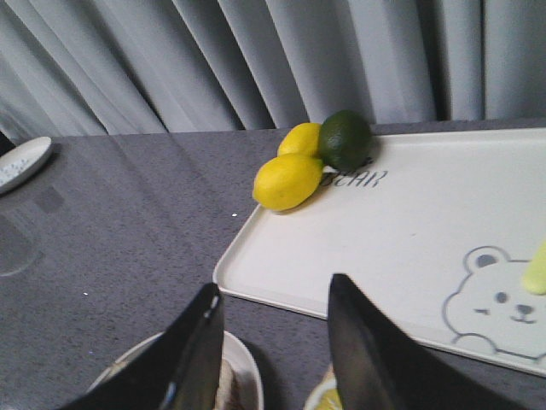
How far past the fingertips, in the pointing direction, is the tray located at 435,226? -> about 27.8 cm
so is the tray located at 435,226 left of the tool tip or what -> no
